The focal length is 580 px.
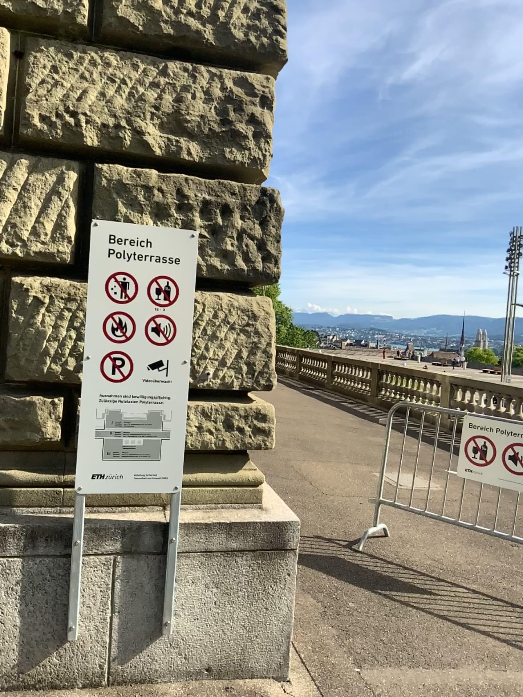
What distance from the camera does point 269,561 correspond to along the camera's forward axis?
2600 mm

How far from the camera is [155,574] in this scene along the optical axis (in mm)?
2486

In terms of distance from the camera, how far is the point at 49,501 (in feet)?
8.07

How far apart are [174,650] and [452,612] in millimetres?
1794

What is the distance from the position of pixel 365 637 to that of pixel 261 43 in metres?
2.99

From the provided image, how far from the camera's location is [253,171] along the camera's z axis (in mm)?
2621

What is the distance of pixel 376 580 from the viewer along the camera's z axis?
3.79 metres

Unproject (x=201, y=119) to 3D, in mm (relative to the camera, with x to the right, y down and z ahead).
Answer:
(-262, -982, 2582)

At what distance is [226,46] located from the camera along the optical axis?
8.59 feet

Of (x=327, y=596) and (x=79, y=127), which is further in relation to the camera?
(x=327, y=596)

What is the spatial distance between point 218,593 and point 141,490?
0.61 m

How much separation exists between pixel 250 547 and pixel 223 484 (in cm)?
31

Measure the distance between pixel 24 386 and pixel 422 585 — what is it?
2797mm

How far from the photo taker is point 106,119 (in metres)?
2.50

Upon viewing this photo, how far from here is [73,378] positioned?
8.38 ft

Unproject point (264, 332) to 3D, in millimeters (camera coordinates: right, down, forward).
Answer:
(18, -42, 2811)

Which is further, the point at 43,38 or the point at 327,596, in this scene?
the point at 327,596

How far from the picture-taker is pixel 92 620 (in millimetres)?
2410

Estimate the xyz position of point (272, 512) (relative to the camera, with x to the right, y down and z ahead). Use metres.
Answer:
(0.05, 0.78, 2.65)

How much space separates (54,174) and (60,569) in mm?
1651
